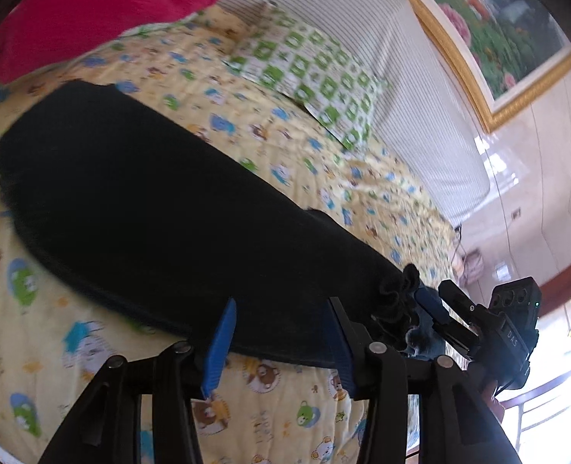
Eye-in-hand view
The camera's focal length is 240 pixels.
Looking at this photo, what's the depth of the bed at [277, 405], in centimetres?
~15.1 centimetres
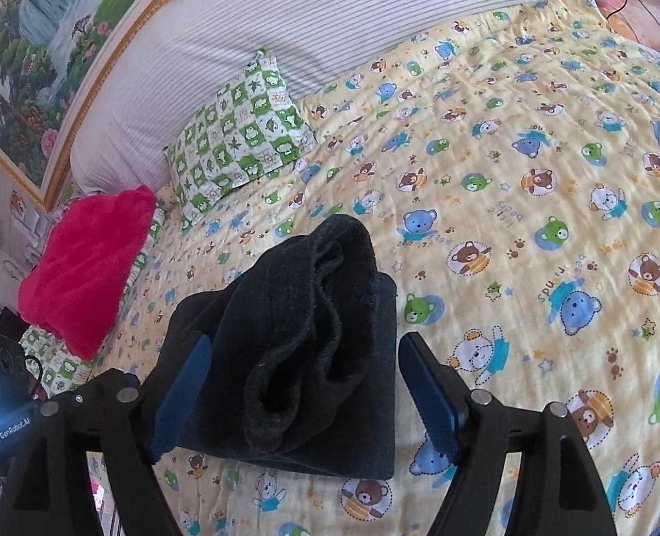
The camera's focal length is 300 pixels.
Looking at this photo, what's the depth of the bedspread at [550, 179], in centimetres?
~16.8 centimetres
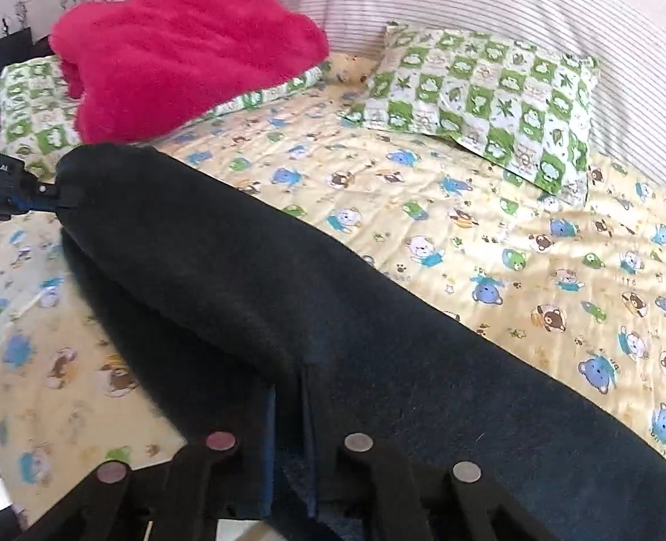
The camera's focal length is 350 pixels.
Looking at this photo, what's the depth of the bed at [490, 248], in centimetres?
~29.2 centimetres
